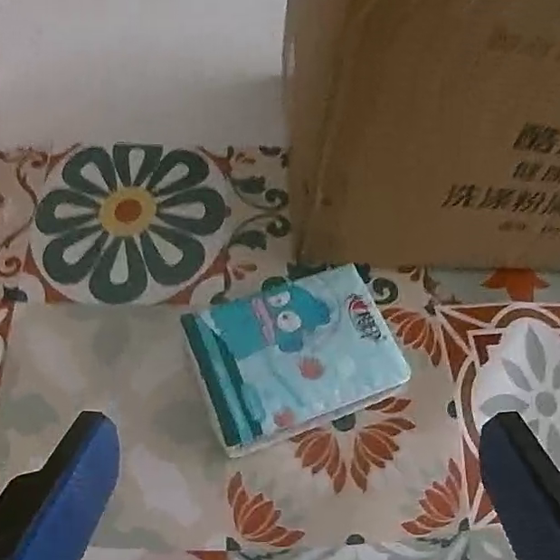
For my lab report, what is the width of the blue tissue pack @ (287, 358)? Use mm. 71 millimetres.
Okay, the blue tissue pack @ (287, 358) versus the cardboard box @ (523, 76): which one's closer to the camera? The cardboard box.
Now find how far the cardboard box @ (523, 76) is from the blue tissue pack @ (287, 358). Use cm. 12.4 centimetres.
